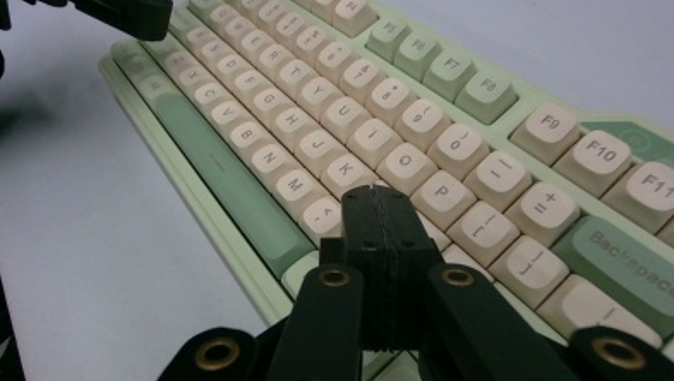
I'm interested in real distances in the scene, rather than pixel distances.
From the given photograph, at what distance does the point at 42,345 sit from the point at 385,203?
0.563 feet

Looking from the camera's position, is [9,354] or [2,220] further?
[9,354]

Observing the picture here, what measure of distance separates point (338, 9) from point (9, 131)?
0.228 m

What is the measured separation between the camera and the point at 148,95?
0.198 meters

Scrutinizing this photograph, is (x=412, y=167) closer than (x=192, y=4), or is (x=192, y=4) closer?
(x=412, y=167)

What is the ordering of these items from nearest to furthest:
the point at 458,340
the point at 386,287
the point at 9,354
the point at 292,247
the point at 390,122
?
1. the point at 458,340
2. the point at 386,287
3. the point at 292,247
4. the point at 390,122
5. the point at 9,354

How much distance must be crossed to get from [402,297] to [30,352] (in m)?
0.179

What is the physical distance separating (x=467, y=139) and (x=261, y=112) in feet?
0.304

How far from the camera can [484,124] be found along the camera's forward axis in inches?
5.95

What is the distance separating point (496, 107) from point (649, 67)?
10.7cm

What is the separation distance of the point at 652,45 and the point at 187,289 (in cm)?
26.3

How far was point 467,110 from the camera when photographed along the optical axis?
0.504 ft

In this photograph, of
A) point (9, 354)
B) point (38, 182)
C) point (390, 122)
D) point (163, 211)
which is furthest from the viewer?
point (9, 354)

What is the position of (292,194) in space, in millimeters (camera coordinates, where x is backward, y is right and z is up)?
(-147, -18, -2)

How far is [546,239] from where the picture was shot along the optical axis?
121 millimetres

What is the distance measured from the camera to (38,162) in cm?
22.3

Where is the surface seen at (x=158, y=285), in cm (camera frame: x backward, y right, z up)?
(-16.8, -8.1, -4.3)

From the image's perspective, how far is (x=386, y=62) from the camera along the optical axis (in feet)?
0.582

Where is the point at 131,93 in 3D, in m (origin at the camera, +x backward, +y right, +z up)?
(-0.207, -0.115, 0.054)

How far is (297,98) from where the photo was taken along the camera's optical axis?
0.583ft

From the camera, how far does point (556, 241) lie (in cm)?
12.3

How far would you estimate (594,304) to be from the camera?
10.7 cm

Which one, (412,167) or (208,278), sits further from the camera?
(208,278)
